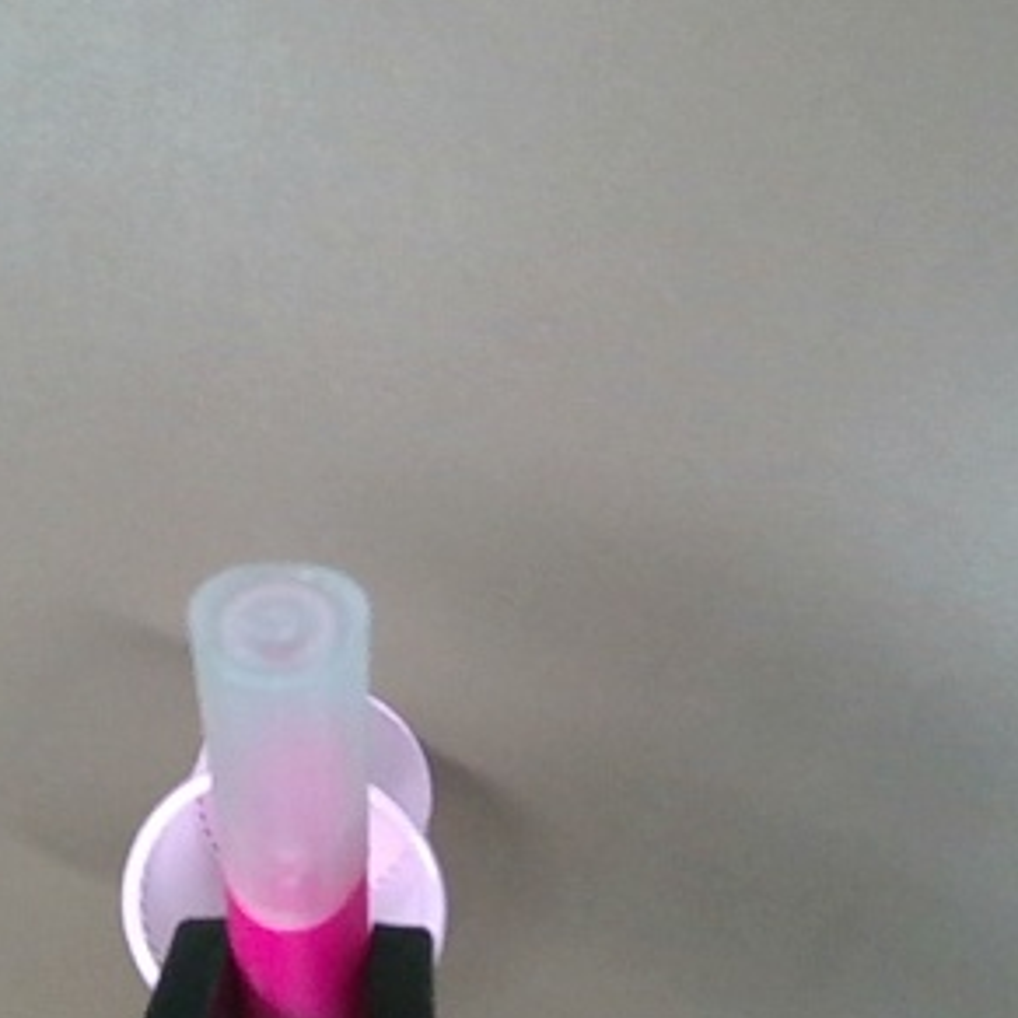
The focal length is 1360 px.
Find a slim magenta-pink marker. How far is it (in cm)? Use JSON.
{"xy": [278, 631], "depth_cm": 11.7}
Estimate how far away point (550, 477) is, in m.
0.45
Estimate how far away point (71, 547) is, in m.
0.46
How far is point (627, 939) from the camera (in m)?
0.48
